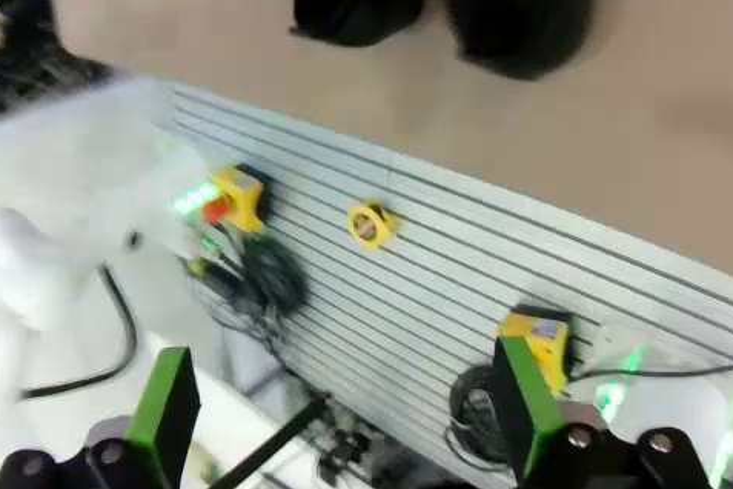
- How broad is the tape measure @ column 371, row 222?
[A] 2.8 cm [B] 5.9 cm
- [B]
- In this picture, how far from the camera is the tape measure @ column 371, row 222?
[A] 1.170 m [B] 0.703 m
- [B]
